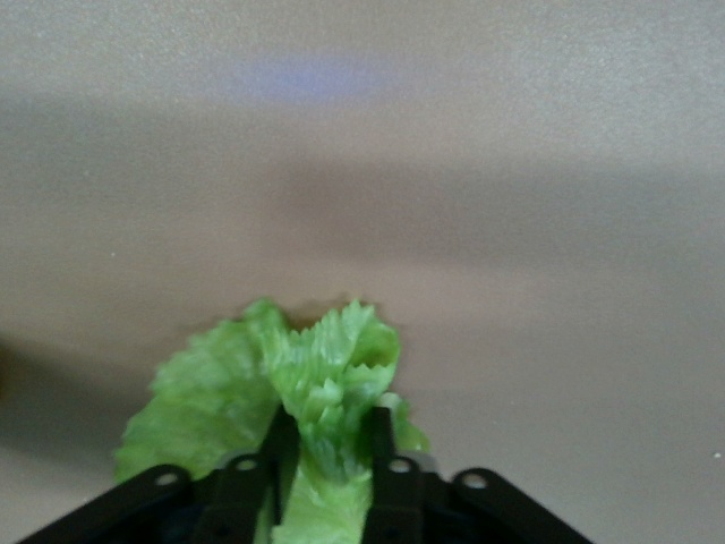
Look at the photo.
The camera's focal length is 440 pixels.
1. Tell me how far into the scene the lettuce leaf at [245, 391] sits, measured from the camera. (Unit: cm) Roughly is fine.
Roughly 14 cm.
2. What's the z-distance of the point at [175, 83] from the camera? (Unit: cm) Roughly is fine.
I'd say 12 cm.
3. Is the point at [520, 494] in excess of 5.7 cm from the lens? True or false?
True
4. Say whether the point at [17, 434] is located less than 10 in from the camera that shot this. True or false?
True
